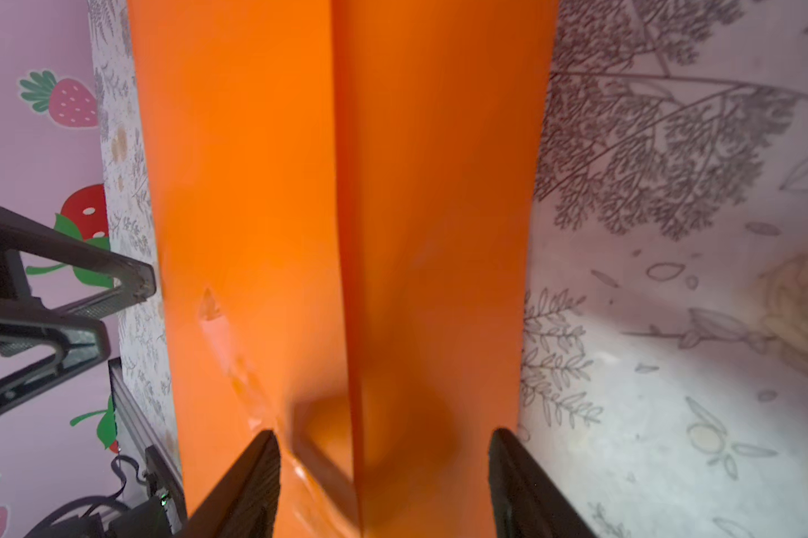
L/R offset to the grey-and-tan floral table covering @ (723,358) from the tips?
Right 9.1 cm.
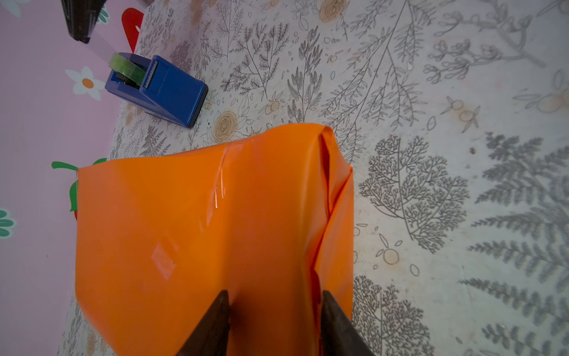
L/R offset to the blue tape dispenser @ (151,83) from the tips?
Left 14.0 cm.
